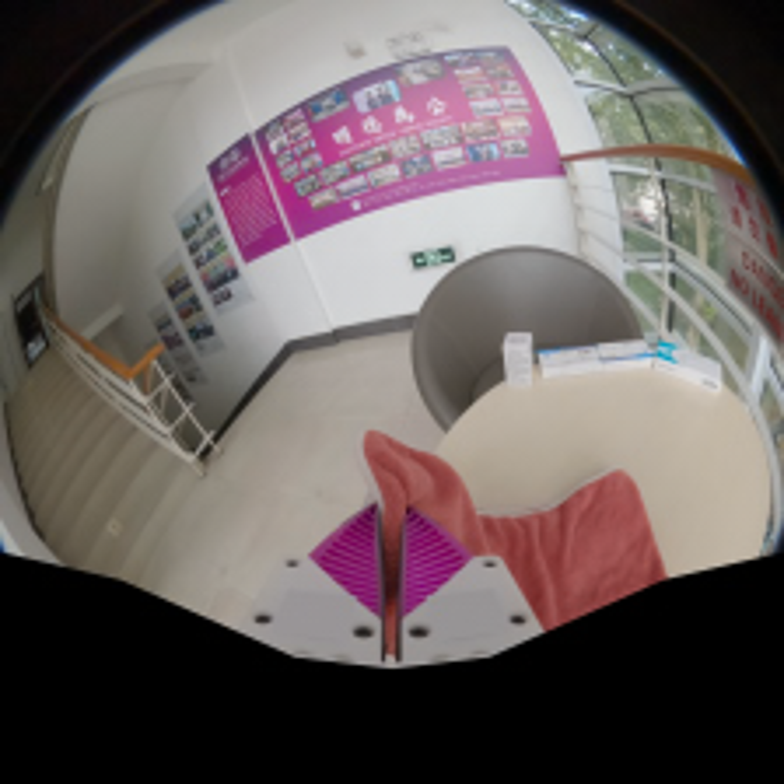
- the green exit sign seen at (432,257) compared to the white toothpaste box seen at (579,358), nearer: the white toothpaste box
